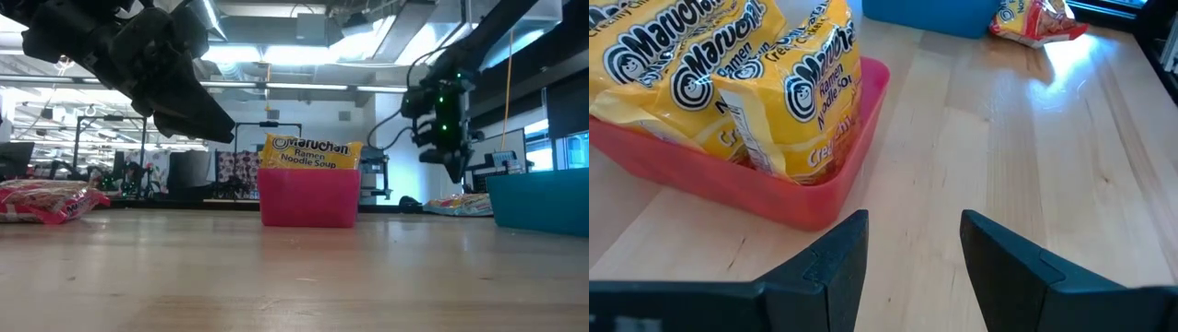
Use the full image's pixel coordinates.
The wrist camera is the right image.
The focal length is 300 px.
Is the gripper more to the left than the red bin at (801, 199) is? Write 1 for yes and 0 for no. 0
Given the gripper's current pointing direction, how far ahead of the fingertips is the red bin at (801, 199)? Looks like 2in.
